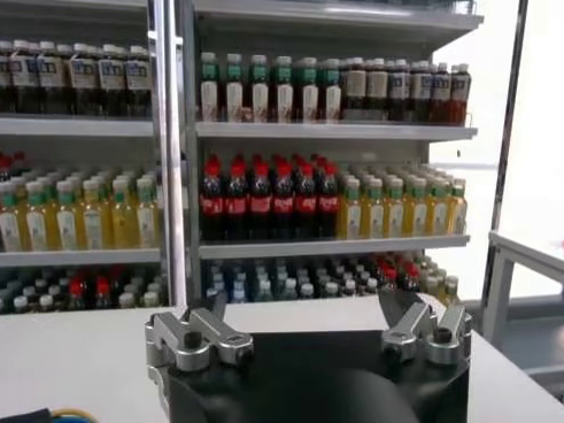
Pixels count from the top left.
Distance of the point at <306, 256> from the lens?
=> 1.437 metres.
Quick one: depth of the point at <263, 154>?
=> 1.423 metres.
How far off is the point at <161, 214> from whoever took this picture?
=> 1.010 metres.
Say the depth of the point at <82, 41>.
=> 1.298 metres.
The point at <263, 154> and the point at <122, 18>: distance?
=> 0.614 metres.
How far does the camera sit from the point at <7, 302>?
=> 1.143 metres.
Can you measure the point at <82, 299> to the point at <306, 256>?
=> 0.749 metres.
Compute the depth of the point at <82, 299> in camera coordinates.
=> 1.129 metres.
